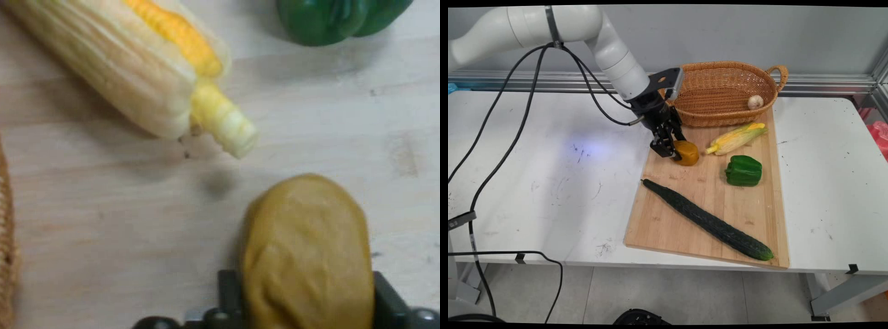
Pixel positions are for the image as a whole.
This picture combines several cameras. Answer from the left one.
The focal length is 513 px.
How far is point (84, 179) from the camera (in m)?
0.243
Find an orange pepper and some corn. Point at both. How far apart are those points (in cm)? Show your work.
Orange pepper: pixel (308, 270), depth ≈ 16.6 cm
Corn: pixel (132, 59), depth ≈ 20.6 cm
Difference in the image plane ≈ 10.1 cm
Depth difference = 20.6 − 16.6 = 4.0 cm
Total distance = √(difference in the image plane² + depth difference²) = √(10.1² + 4.0²) = 10.9 cm
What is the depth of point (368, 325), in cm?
16.1
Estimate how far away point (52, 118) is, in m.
0.252
